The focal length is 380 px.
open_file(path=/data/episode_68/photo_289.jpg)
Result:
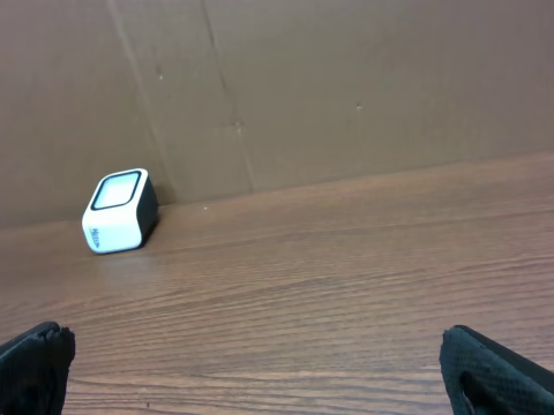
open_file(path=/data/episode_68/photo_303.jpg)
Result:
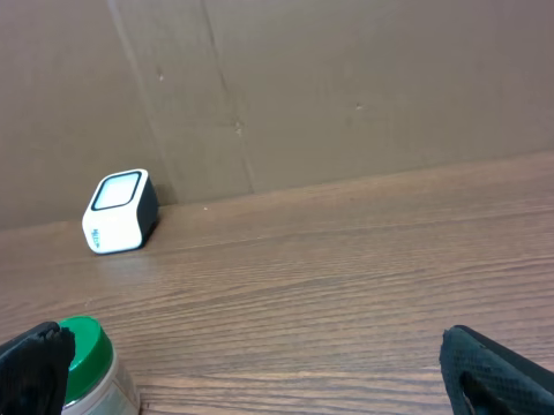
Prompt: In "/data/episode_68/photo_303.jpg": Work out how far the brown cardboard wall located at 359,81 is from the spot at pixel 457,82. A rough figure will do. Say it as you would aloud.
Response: Five inches.

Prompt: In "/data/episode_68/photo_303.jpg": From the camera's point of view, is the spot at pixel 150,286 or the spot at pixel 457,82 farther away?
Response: The spot at pixel 457,82.

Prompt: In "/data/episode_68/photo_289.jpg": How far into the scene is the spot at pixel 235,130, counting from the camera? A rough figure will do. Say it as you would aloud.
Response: Twenty-four inches.

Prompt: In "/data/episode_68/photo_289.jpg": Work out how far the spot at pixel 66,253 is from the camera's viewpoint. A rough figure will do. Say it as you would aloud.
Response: Twenty-four inches.

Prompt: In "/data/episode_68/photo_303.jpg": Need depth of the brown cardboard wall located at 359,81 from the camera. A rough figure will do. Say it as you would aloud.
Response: Twenty-two inches.

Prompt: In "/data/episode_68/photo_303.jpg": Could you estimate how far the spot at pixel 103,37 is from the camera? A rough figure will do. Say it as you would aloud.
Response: Twenty-two inches.

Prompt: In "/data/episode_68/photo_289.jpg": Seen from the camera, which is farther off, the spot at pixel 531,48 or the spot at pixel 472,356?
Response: The spot at pixel 531,48.

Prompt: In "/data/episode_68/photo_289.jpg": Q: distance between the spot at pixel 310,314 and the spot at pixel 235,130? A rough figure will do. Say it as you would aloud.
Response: Fourteen inches.

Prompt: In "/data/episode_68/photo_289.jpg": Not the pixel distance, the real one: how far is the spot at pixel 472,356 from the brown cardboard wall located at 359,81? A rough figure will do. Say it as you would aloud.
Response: Twenty inches.

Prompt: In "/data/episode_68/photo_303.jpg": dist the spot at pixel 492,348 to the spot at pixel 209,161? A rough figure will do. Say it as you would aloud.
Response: Twenty-four inches.

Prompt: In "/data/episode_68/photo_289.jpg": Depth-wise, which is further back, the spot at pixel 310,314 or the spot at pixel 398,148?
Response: The spot at pixel 398,148.

